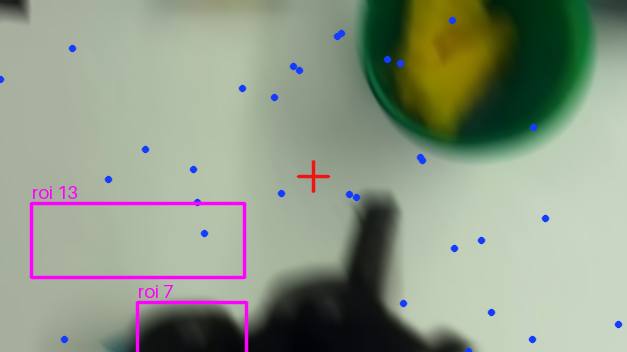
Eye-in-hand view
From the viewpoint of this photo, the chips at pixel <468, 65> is 28.2 centimetres away.
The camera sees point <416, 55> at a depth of 27.7 centimetres.
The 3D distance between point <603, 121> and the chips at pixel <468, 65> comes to 9.4 centimetres.
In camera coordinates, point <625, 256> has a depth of 33.7 centimetres.
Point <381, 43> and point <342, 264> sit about 10.9 centimetres from each other.
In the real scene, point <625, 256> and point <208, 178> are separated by 19.0 centimetres, point to point.
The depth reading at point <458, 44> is 28.6 centimetres.
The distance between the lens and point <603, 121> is 33.6 centimetres.
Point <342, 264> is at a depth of 34.4 centimetres.
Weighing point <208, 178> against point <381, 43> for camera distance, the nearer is point <381, 43>.
